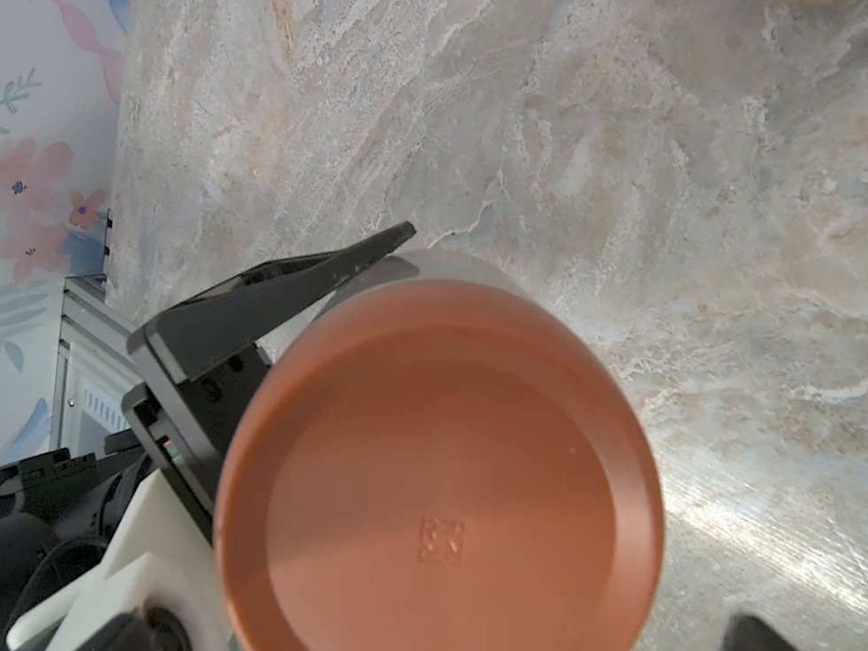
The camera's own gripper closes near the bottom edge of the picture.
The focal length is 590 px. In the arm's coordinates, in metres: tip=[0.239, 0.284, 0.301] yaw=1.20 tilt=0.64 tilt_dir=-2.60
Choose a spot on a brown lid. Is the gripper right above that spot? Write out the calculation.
Brown lid: at (439, 520)
Spot straight below the gripper: (473, 617)
Offset right in the picture ≈ -0.004 m
Offset up in the picture ≈ 0.017 m
Picture right, in the arm's axes = (cos(yaw), sin(yaw)) = (cos(1.20), sin(1.20)) = (0.362, 0.932)
Picture up, in the arm's axes = (-sin(yaw), cos(yaw)) = (-0.932, 0.362)
Move = offset right × picture right + offset up × picture up = -0.004 × (0.362, 0.932) + 0.017 × (-0.932, 0.362) = (-0.017, 0.002) m
Target = tip + move = (0.239, 0.284) + (-0.017, 0.002) = (0.222, 0.286) m
Length of the move = √((-0.017)² + 0.002²) = 0.017 m
Lined up (within 0.02 m)? 0.017 < 0.02, so yes
